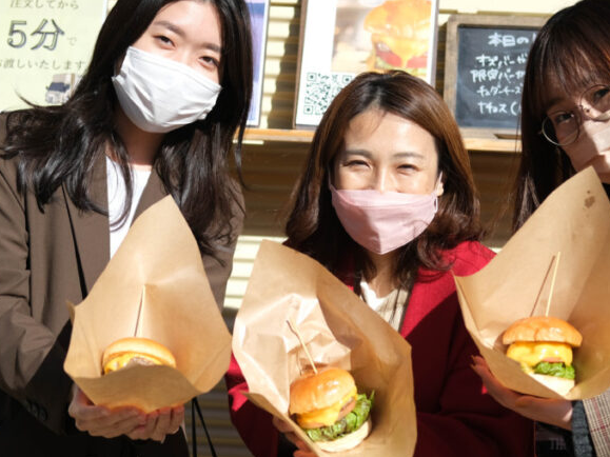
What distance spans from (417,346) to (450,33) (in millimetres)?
1812

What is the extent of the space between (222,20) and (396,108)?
617mm

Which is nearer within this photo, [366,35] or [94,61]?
[94,61]

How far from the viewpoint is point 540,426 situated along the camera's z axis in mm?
3126

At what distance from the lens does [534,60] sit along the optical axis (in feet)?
7.79

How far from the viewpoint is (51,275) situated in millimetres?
2502

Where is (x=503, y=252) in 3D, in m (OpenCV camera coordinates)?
(0.51, 0.06, 2.31)

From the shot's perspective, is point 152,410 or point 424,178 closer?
point 152,410

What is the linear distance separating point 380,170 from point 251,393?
0.78m

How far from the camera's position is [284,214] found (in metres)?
2.73

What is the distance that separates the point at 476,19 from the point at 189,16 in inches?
60.0

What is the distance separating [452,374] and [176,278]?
0.77 meters

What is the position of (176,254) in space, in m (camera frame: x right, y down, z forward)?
(-0.34, 0.07, 2.40)

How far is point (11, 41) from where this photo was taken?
3.93 m

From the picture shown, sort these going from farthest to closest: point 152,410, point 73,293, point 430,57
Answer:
point 430,57 > point 73,293 > point 152,410

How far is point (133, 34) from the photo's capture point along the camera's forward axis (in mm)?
2714

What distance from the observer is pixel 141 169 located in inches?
110

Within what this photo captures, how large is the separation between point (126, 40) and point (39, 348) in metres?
0.97

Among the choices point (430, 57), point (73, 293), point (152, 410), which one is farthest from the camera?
point (430, 57)

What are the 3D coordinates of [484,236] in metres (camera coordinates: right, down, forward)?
(0.54, 0.02, 2.72)

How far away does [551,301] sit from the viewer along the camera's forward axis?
237 cm

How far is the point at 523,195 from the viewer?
2.59 m

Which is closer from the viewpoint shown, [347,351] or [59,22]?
[347,351]
